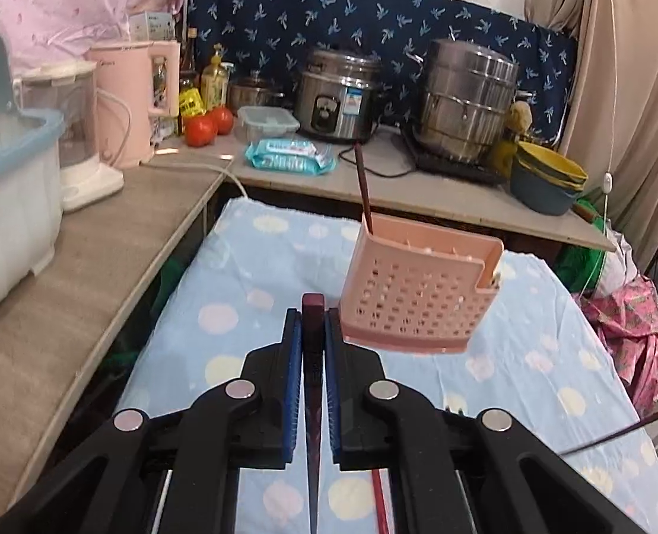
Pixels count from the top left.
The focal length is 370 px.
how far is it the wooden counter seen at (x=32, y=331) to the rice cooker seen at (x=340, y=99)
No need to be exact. About 892 millimetres
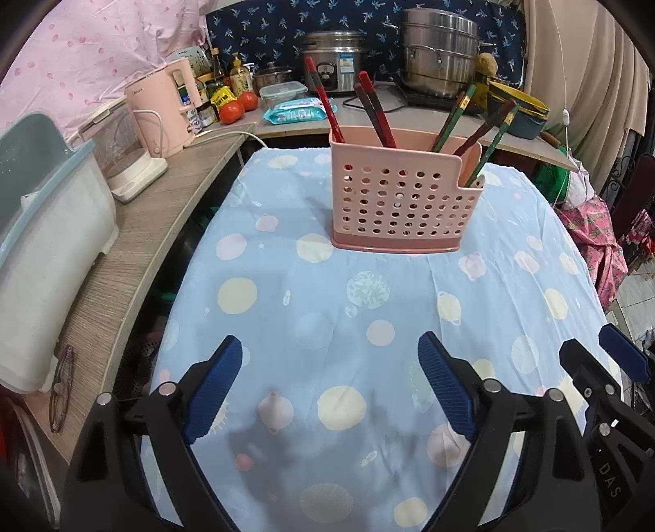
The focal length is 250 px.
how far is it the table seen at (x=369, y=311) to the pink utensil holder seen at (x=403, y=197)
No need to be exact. About 134 millimetres
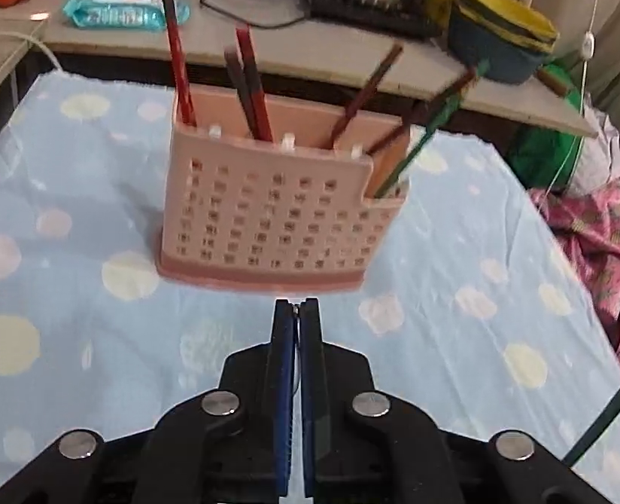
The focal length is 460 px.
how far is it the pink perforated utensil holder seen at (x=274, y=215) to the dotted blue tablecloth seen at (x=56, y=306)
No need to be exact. About 187 millimetres
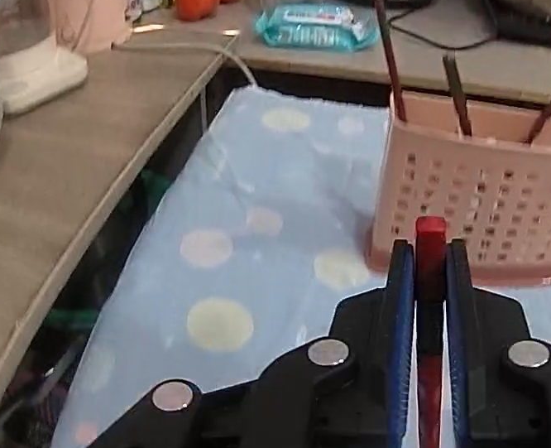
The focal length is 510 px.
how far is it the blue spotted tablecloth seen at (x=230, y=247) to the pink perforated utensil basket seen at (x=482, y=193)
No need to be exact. About 225 millimetres
